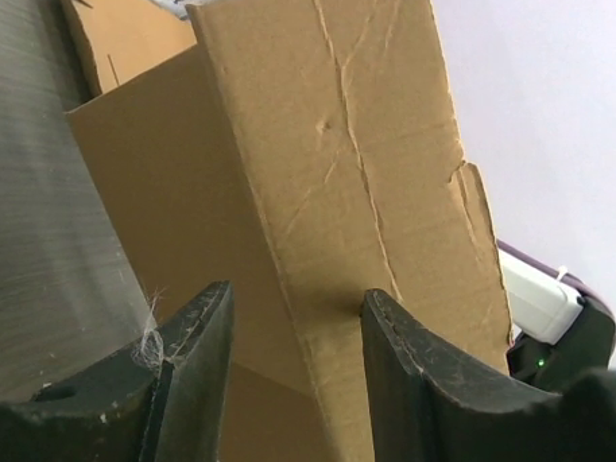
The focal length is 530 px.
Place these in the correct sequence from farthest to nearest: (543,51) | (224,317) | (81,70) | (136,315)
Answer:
(543,51) > (81,70) > (136,315) > (224,317)

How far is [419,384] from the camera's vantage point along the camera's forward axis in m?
0.079

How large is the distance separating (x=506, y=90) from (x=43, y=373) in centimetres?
75.7

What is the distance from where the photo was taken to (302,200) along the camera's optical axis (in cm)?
14.5

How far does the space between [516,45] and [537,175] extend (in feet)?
0.688

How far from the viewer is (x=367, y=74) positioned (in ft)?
0.452

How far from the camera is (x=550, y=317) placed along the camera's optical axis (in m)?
0.481

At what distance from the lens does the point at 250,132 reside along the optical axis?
0.139 metres

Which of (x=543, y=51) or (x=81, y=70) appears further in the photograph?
(x=543, y=51)

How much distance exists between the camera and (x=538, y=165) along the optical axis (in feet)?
2.731

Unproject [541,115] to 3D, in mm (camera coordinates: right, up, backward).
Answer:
(366, 182, -828)

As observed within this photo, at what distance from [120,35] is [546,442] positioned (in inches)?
29.86

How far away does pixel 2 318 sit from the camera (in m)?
0.387

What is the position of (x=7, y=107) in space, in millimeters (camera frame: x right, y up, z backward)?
(-269, 111, -462)

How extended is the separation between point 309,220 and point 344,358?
4.4cm

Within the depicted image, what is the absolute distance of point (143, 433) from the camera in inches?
2.71

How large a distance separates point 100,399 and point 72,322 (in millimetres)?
429

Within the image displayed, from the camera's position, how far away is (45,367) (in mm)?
410

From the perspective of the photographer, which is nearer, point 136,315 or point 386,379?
point 386,379

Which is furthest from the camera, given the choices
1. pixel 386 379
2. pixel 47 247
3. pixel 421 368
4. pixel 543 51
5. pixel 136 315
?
pixel 543 51

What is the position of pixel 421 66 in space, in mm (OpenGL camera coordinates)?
(30, 43, -139)

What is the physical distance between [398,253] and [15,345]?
1.150 feet
